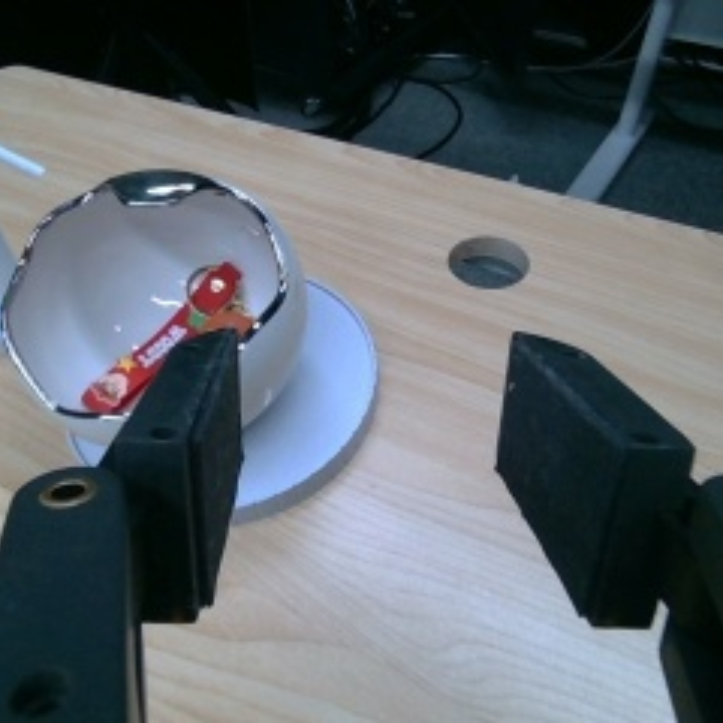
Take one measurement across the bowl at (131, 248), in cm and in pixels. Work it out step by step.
Actual span: about 13.5 cm
Edges: (0, 326), (304, 281)
Apparent span = sqrt((304 - 0)^2 + (326 - 281)^2) = 307 px
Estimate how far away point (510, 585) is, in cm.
27.9
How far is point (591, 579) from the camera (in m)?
0.079
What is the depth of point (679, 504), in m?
0.074
